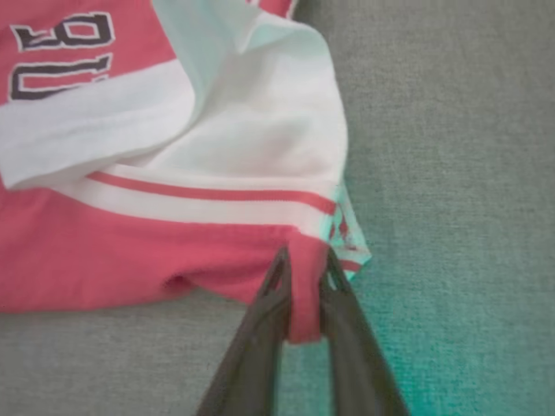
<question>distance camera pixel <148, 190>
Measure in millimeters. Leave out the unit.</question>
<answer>116</answer>
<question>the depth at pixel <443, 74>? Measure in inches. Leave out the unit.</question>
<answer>4.9</answer>
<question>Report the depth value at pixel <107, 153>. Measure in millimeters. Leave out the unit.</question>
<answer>113</answer>
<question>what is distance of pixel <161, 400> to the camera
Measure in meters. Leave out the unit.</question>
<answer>0.104</answer>
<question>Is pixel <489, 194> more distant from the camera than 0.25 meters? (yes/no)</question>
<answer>No</answer>
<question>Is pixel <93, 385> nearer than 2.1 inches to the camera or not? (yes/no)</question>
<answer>No</answer>
